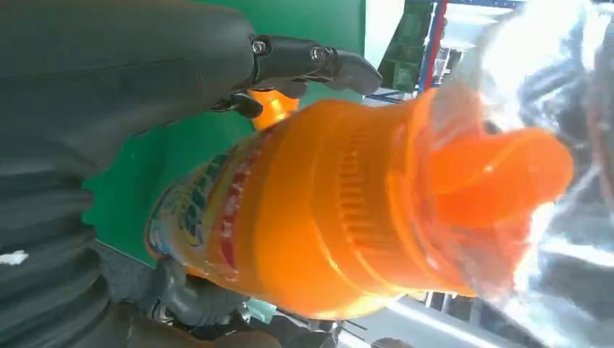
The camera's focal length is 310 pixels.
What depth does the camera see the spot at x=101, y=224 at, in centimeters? 29.3 centimeters.
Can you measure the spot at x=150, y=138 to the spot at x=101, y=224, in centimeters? 9.6 centimeters.
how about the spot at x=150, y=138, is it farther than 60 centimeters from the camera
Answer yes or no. No.
